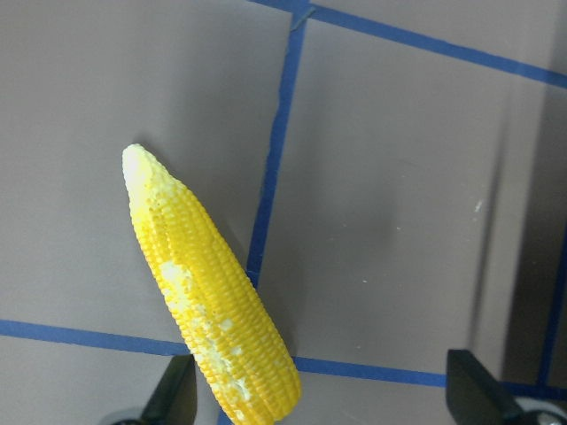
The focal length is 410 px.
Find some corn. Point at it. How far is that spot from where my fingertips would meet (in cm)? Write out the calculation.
Where the fingertips would meet: pixel (317, 361), depth: about 16.0 cm
Corn: pixel (229, 332), depth: about 23.2 cm
Ahead = object depth - fingertip depth = 23.2 - 16.0 = 7.2 cm
Right of the fingertips: about -4.4 cm
Down from the fingertips: about 0.9 cm
Straight-line distance = sqrt(ahead^2 + right^2 + down^2) = sqrt(7.2^2 + (-4.4)^2 + 0.9^2) = 8.5 cm
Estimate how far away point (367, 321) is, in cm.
29.6
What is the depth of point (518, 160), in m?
0.308
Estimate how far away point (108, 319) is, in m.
0.266
